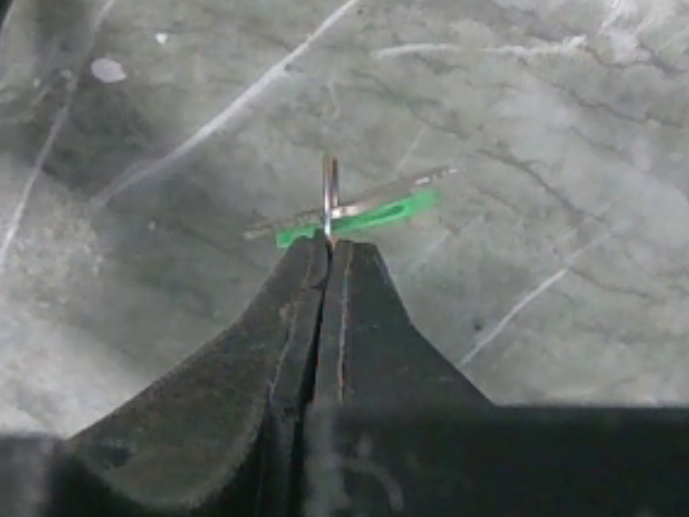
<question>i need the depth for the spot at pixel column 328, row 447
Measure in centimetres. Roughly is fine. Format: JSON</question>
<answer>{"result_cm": 4}</answer>
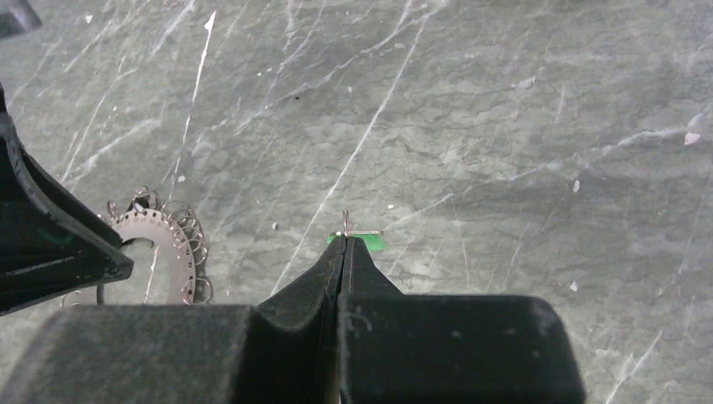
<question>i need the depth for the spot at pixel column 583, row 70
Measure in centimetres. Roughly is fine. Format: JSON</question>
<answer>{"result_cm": 26}</answer>
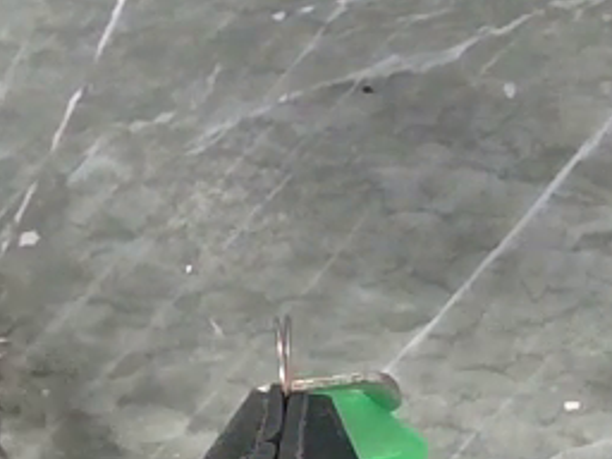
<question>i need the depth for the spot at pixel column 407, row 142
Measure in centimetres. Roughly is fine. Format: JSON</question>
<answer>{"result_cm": 35}</answer>
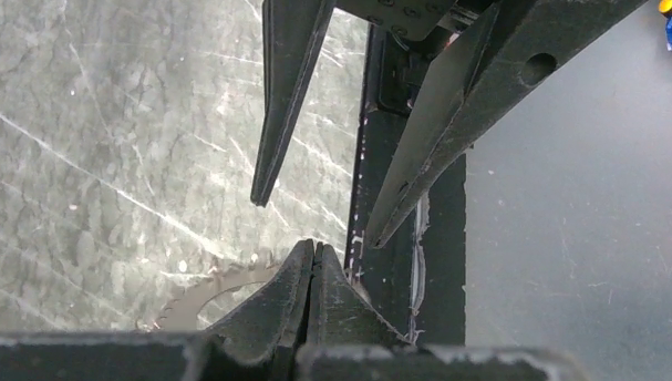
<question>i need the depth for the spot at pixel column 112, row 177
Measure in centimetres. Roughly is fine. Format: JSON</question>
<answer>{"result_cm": 38}</answer>
